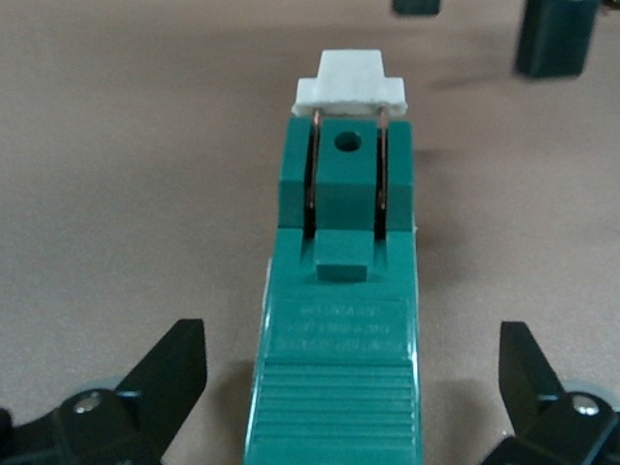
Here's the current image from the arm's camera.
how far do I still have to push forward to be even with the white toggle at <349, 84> Approximately 1.7 cm.
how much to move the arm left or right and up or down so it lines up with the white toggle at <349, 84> About 0.2 cm to the left and 8.7 cm up.
